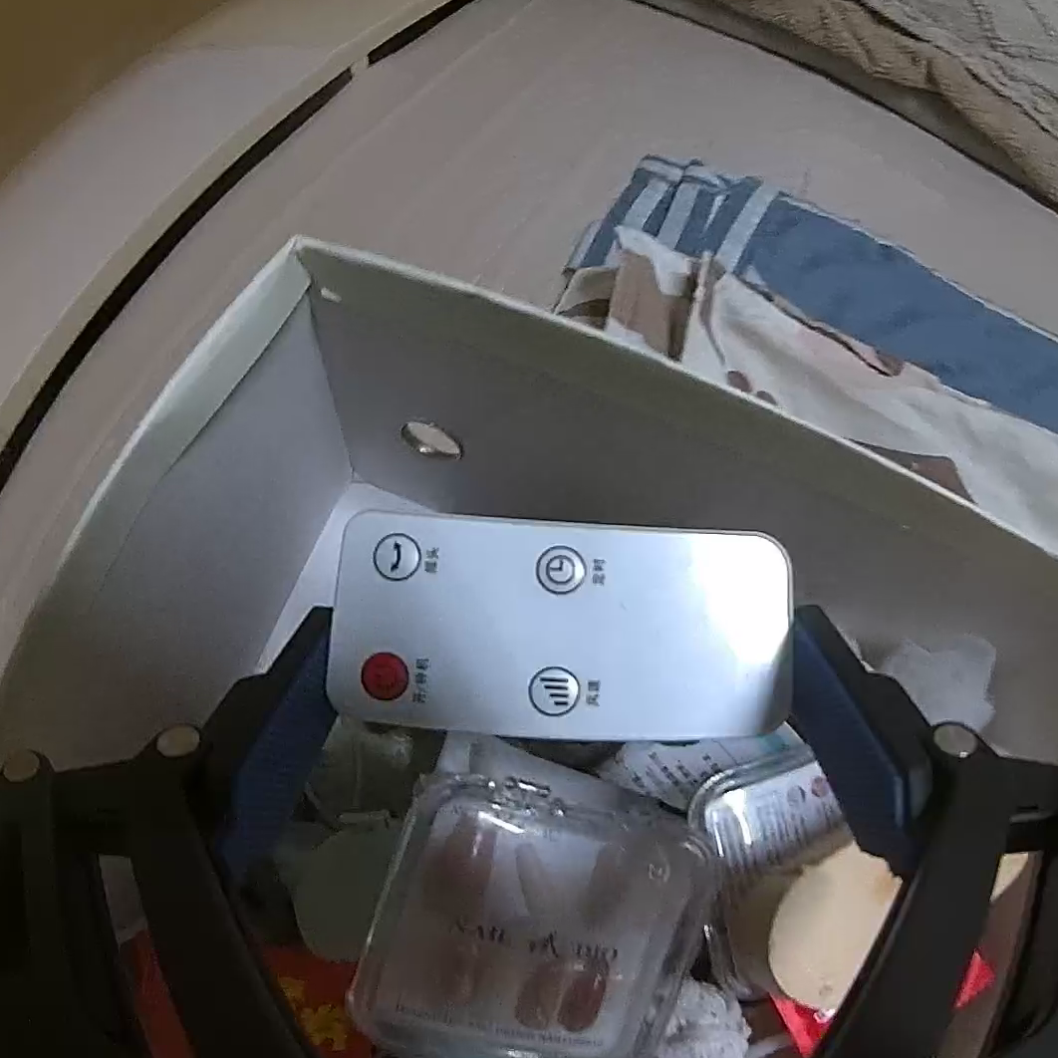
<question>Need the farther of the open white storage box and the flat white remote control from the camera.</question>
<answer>open white storage box</answer>
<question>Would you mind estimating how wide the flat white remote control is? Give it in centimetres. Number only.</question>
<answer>3.9</answer>
